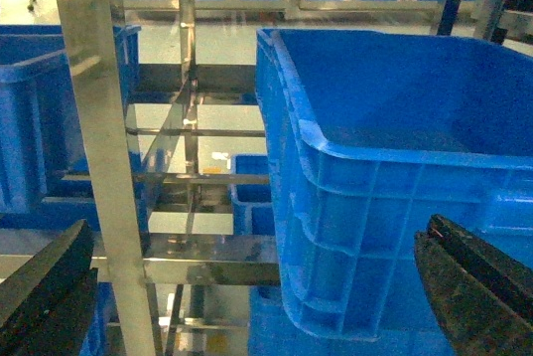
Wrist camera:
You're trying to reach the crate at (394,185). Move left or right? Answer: right
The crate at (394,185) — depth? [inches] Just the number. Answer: 9.6
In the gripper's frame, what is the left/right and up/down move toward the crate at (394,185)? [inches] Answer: right: 3.7, then down: 3.2
